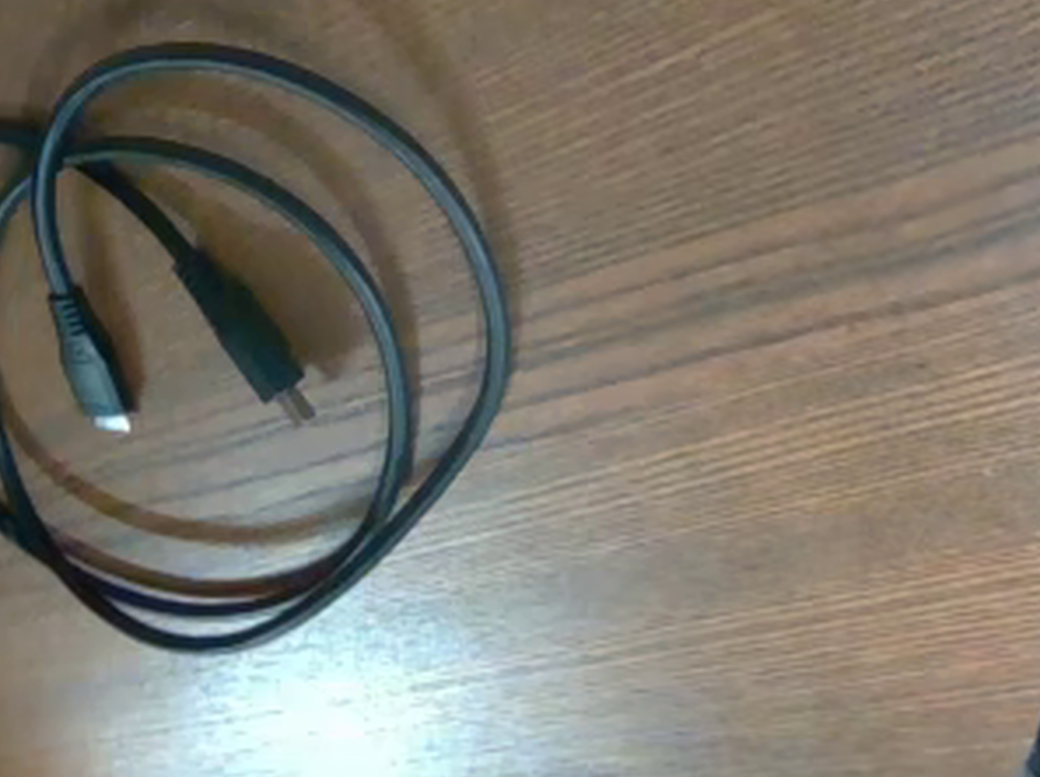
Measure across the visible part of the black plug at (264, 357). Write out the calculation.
Physical span ~ 5.3 cm
Opposite edges: (195, 251), (304, 418)
Apparent span = sqrt((304 - 195)**2 + (418 - 251)**2) = 199 px
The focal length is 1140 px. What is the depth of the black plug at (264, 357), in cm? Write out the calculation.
Depth = focal length * physical span / apparent span = 1140 * 5.3 / 199 = 30.4 cm
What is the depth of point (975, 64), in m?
0.21
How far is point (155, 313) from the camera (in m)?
0.31
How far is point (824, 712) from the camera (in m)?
0.29
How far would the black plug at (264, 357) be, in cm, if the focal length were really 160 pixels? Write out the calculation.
Depth = focal length * physical span / apparent span = 160 * 5.3 / 199 = 4.3 cm
